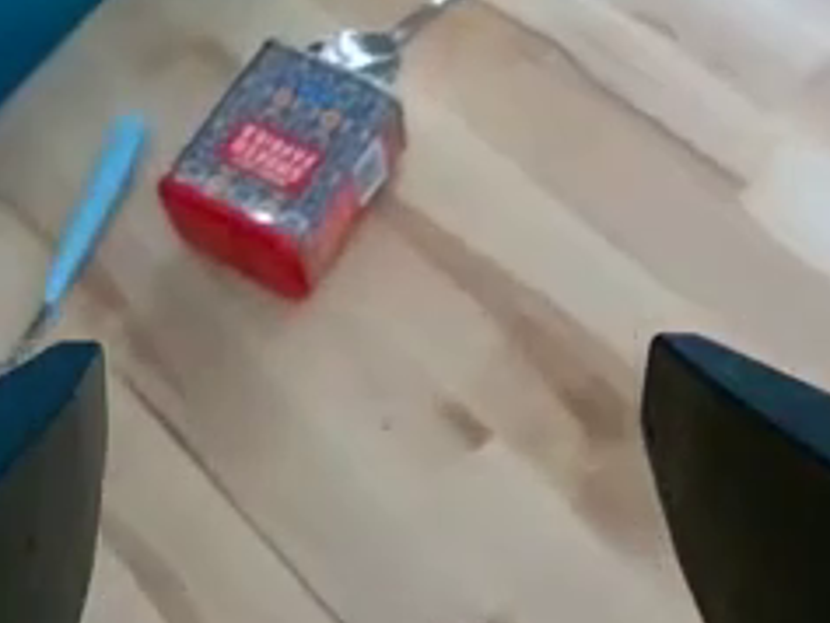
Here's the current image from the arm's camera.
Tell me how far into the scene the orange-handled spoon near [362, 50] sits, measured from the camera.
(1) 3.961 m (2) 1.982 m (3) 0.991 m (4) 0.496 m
4
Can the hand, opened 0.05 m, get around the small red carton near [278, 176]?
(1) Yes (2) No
2
